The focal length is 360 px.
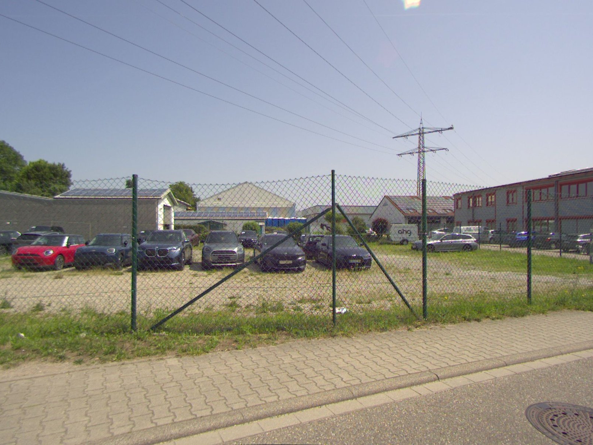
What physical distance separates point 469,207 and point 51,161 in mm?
79191

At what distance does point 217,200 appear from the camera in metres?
74.6

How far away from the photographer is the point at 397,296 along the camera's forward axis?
31.7 feet

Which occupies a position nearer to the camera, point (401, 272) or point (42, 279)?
point (42, 279)

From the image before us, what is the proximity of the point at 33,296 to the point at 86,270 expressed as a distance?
5037mm

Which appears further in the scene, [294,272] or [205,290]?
[294,272]

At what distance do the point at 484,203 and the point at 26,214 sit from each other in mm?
52496

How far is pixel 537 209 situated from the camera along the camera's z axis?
131 ft

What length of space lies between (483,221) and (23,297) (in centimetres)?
5038

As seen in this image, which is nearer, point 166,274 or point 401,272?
point 166,274

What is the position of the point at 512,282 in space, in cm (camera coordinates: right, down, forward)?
(712, 192, 1236)

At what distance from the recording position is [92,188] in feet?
123

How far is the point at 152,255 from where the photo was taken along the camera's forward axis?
14.1m

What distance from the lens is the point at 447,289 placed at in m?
10.8

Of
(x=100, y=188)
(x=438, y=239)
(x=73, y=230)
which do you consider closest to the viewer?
(x=438, y=239)

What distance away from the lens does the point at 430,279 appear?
1285 cm

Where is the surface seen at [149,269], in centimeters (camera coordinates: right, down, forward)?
(-581, 177, 1422)

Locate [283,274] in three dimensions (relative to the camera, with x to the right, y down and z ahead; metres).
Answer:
(-0.49, 1.88, 13.68)

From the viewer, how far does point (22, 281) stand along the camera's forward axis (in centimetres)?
1075

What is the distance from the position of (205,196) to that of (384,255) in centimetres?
5800

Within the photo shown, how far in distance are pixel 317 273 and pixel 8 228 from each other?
35680 millimetres

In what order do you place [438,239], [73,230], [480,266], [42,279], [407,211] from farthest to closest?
1. [407,211]
2. [73,230]
3. [438,239]
4. [480,266]
5. [42,279]

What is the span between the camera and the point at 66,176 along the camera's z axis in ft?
247
